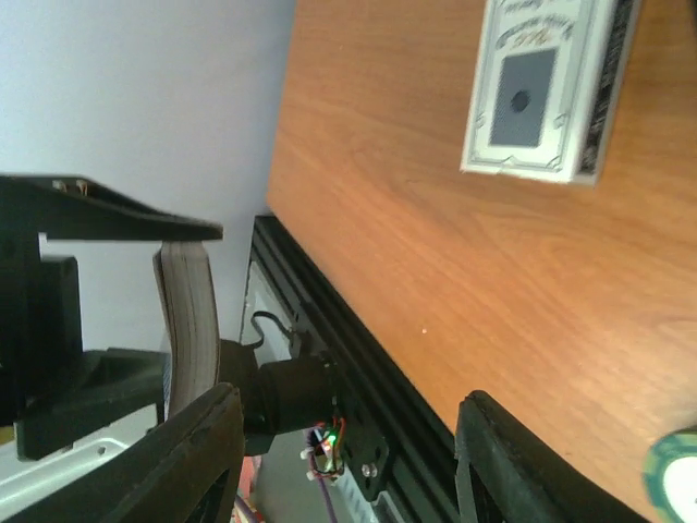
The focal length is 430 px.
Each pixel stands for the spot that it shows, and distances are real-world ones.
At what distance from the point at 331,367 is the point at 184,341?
249 mm

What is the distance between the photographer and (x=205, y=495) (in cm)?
8.2

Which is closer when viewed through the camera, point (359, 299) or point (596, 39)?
point (596, 39)

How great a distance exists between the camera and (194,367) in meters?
0.149

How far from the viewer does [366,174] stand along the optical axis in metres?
0.342

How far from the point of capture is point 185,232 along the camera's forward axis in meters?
0.176

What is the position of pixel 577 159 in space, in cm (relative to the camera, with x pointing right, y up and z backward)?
(9.1, 4.0, -16.9)

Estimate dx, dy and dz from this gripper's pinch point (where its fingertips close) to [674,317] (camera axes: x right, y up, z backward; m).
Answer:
(0.119, 0.013, -0.060)

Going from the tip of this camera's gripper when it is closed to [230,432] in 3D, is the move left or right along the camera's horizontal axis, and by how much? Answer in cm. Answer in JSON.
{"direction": "left", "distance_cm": 2.5}

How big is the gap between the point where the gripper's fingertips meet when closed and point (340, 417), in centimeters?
29.5

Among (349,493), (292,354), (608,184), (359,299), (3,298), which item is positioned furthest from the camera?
(292,354)

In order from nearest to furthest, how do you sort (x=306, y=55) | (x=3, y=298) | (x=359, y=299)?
(x=3, y=298), (x=359, y=299), (x=306, y=55)

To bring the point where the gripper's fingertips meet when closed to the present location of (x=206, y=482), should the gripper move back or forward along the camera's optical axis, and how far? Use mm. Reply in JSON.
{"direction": "back", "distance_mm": 17}

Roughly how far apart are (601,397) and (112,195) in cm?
23.5

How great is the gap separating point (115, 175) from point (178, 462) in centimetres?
53.6

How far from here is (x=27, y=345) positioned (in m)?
0.168

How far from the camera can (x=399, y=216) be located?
0.305 metres

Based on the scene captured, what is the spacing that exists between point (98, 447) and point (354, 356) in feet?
0.670

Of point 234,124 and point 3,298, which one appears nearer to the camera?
point 3,298

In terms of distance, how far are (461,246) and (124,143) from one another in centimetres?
43.4

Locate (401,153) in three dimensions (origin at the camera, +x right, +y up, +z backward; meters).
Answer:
(0.037, 0.076, -0.301)

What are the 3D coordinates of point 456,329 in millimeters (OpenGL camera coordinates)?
(65, -41, -256)

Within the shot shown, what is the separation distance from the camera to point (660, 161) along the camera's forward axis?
0.159 m

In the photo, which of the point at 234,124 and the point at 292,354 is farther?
the point at 234,124

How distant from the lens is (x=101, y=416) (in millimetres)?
174

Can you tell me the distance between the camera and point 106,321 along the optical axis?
591 mm

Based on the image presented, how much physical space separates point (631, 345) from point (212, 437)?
166 millimetres
